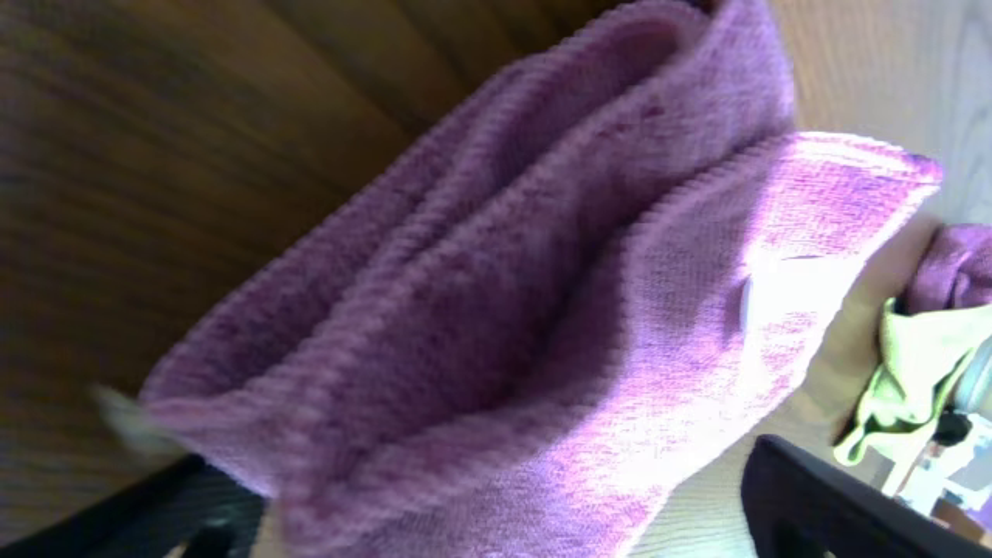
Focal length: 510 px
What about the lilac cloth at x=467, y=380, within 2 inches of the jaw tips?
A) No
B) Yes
B) Yes

